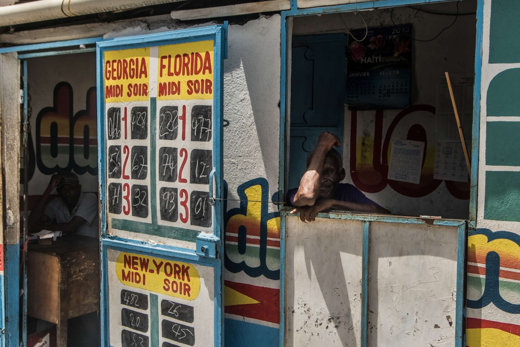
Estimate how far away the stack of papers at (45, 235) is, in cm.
423.8
